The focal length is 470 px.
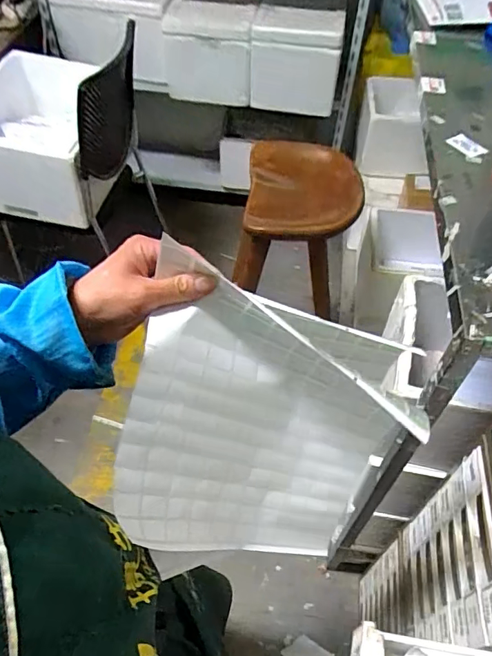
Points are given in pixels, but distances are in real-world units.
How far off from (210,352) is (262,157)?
3.350 ft

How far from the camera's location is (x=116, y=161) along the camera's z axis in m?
1.49

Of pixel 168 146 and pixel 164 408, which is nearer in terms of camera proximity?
pixel 164 408

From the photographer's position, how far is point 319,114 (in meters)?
1.89

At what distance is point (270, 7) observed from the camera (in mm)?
1822

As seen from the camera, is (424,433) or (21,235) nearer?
(424,433)

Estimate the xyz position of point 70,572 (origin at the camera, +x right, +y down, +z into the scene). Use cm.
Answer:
(-9.9, 13.7, 23.9)

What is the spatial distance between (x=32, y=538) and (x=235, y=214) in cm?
223.0

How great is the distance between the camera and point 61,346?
388 millimetres

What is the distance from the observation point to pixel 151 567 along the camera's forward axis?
34.1 cm

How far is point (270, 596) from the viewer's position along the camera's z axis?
1227 millimetres

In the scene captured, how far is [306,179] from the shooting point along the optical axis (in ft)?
4.31

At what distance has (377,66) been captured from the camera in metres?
2.04

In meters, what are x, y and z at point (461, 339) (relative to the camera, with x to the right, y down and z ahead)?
(0.263, 0.021, 0.571)

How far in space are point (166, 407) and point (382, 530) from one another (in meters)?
0.97

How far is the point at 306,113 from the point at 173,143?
639 millimetres

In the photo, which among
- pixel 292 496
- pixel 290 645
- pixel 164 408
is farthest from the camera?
pixel 290 645

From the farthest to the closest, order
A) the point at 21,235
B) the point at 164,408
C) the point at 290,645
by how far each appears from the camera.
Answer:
1. the point at 21,235
2. the point at 290,645
3. the point at 164,408

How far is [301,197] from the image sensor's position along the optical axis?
1298 millimetres

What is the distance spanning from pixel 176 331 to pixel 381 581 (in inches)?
36.31

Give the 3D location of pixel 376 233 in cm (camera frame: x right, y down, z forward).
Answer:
(42.4, -27.9, 160.5)

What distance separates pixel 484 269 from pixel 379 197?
133.0cm

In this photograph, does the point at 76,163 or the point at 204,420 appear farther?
the point at 76,163
